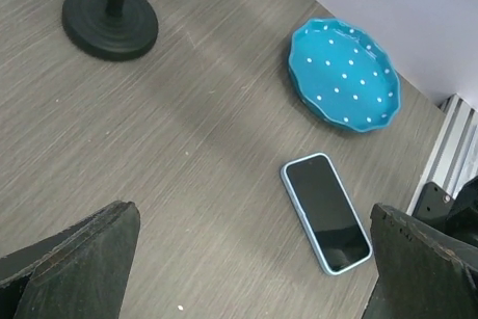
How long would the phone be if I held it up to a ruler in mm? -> 153 mm
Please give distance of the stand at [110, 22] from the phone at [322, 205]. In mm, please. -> 344 mm
